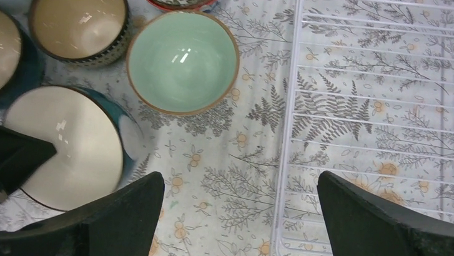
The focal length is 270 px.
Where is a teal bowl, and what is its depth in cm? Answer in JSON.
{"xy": [183, 54], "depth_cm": 34.1}
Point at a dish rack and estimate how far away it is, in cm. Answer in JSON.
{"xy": [394, 116], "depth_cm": 33.9}
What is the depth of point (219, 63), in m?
0.324
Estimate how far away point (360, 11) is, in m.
0.362
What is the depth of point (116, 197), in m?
0.103
